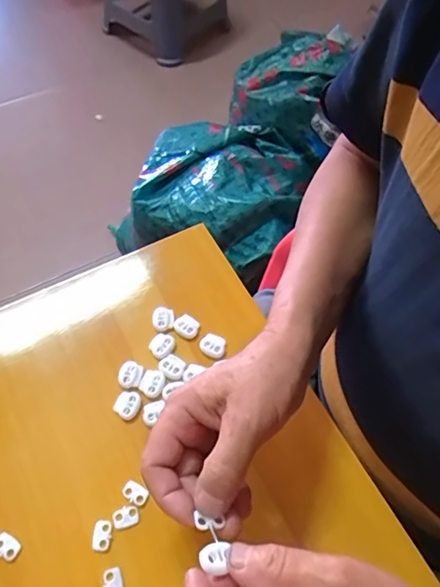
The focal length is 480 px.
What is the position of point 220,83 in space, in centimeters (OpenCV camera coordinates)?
(0.3, -69.5, 153.8)

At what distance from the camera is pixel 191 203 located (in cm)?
79.5

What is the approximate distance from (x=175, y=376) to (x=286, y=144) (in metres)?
0.631

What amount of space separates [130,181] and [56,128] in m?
0.273

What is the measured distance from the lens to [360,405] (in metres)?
0.372

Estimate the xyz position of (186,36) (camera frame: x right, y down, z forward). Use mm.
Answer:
(-98, -747, 1345)

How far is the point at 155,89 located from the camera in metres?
1.344

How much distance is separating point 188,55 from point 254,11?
32.9cm

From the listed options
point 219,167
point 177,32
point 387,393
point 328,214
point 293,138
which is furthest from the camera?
point 177,32

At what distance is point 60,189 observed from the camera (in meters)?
1.426

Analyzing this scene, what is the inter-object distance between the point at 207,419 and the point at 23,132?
1271 millimetres

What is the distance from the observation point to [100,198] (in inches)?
58.83

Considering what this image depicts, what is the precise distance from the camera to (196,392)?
31.2cm

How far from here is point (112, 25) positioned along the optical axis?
140.7 cm

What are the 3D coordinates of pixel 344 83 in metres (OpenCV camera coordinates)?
(0.097, -0.165, 0.368)

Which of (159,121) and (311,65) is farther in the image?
(159,121)

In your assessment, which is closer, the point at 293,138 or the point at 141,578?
the point at 141,578

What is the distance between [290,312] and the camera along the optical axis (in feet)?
1.112

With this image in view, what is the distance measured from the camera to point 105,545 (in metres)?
0.352

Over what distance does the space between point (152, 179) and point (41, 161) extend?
0.641 meters

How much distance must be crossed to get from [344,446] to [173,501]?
167 mm

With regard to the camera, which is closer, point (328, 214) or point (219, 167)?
point (328, 214)

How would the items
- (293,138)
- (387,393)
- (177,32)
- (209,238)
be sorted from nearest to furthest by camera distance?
(387,393) → (209,238) → (293,138) → (177,32)
